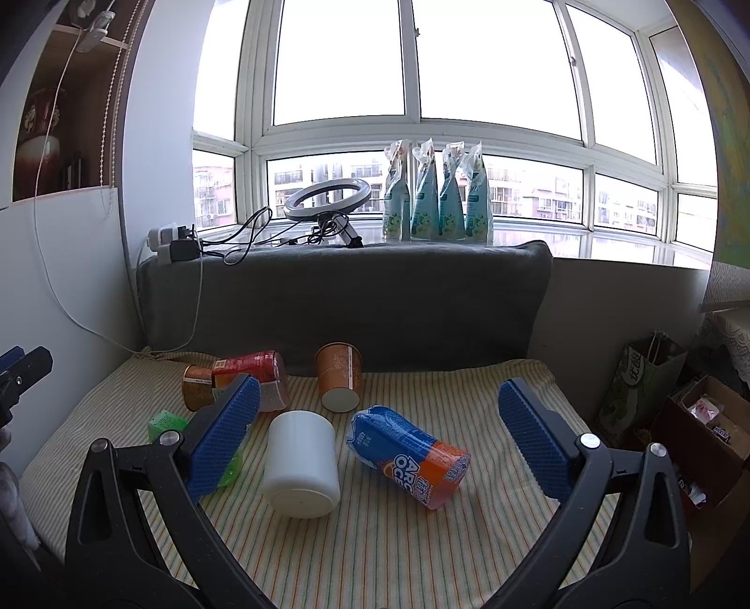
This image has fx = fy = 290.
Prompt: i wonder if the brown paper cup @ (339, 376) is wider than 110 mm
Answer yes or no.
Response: No

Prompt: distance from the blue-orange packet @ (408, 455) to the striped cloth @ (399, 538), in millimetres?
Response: 84 mm

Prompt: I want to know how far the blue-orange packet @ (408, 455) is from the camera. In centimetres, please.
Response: 22.9 cm

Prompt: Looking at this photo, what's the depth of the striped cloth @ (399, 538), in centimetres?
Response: 18.8 cm

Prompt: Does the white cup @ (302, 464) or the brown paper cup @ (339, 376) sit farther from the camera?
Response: The brown paper cup

